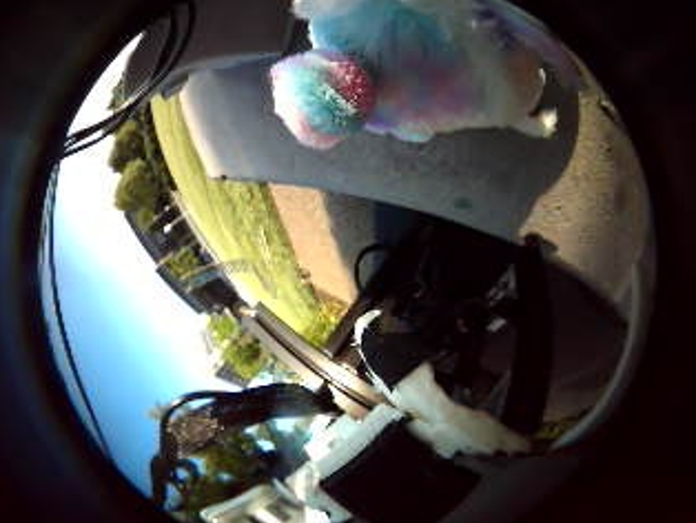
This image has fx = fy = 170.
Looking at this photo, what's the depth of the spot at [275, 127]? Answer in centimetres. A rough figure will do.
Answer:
It's 17 cm away.
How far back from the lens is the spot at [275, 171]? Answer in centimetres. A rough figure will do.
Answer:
That's 24 cm.
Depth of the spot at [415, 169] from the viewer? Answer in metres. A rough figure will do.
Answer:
It's roughly 0.13 m from the lens.
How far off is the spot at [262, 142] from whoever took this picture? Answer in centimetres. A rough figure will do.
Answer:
It's about 21 cm away.
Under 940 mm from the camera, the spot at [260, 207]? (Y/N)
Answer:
N.
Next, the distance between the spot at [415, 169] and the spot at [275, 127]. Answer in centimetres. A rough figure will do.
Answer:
Estimated: 19 cm.
